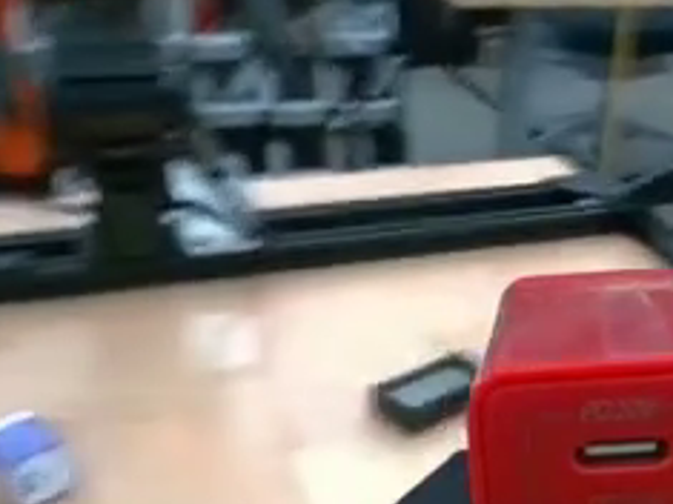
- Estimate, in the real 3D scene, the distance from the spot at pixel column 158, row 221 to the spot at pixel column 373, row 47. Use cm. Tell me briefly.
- 156.5 cm or so.
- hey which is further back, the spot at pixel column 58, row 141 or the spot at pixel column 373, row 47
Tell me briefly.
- Looks like the spot at pixel column 373, row 47.
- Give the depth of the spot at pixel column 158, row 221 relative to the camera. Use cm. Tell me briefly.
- 63.1 cm.
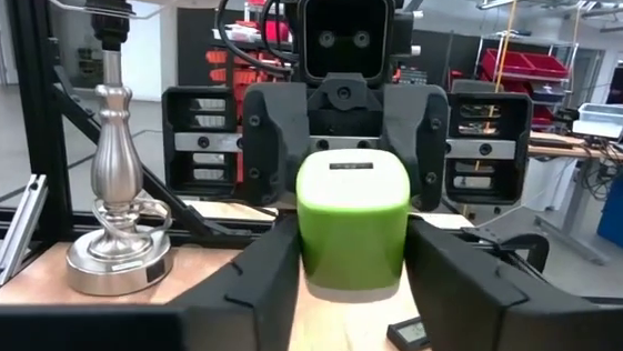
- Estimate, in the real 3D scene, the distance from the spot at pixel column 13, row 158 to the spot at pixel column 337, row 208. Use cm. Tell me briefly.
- 381.7 cm or so.
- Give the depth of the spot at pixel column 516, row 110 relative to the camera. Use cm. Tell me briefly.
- 17.6 cm.
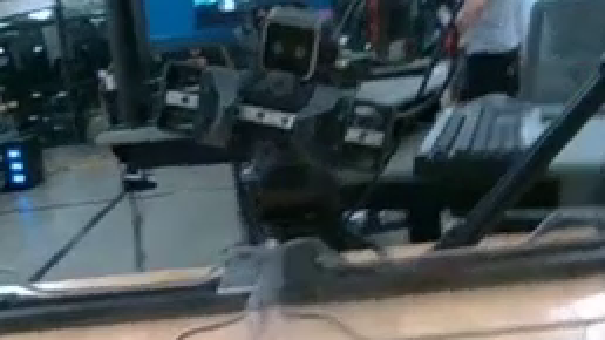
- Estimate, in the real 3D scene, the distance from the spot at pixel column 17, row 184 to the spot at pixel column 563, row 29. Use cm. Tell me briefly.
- 416.0 cm or so.
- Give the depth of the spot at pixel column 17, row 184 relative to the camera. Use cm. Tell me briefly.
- 579.5 cm.
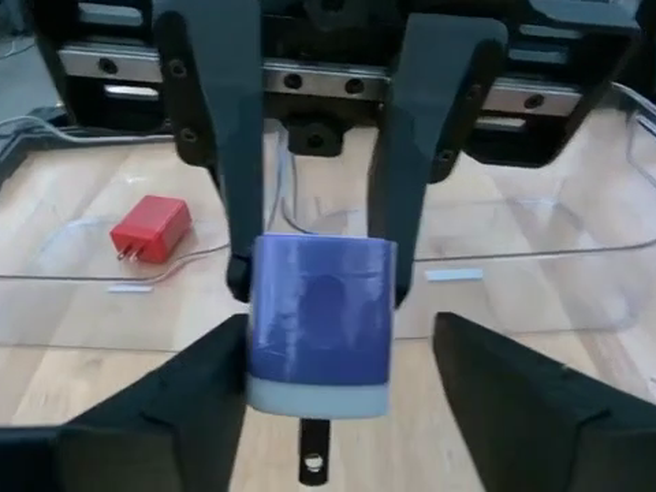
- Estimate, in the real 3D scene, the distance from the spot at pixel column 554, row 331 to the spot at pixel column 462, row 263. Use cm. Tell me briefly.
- 10.2 cm or so.
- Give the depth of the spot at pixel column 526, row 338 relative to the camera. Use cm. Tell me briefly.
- 30.8 cm.
